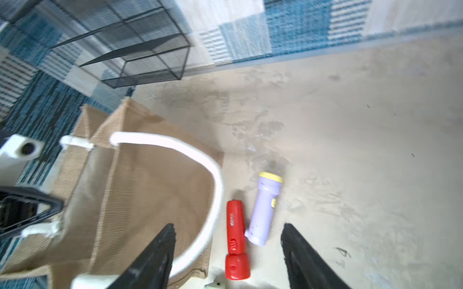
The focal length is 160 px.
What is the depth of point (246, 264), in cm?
28.2
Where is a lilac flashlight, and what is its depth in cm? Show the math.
Location: (256, 234)
Opposite edges: (254, 206), (273, 211)
Size in pixels = sqrt((273 - 254)^2 + (211 - 206)^2) = 20 px
Real size ≈ 3.5 cm
Depth = focal length * real size / size in pixels = 160 * 3.5 / 20 = 28.0 cm
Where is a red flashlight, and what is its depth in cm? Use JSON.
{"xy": [237, 260], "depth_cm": 28.0}
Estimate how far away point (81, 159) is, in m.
0.274
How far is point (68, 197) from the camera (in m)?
0.261
